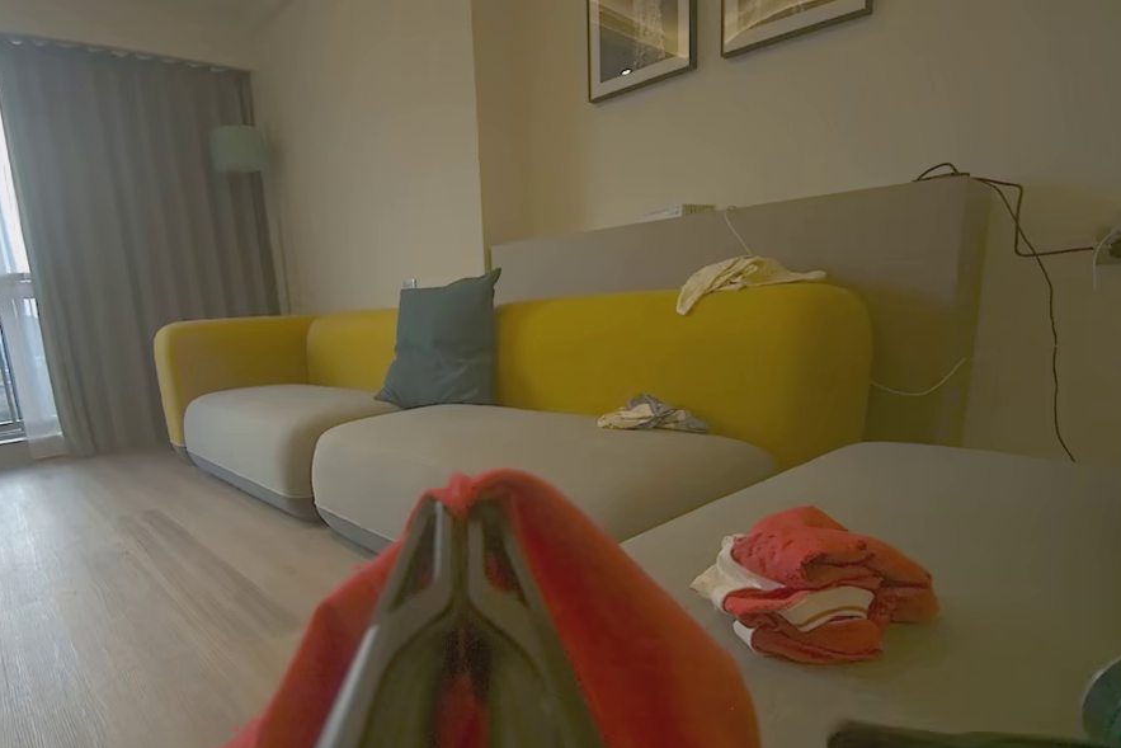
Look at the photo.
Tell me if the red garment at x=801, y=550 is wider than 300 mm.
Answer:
no
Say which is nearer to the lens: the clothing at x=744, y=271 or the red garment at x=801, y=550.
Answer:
the red garment
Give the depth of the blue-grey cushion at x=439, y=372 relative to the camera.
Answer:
roughly 194.4 cm
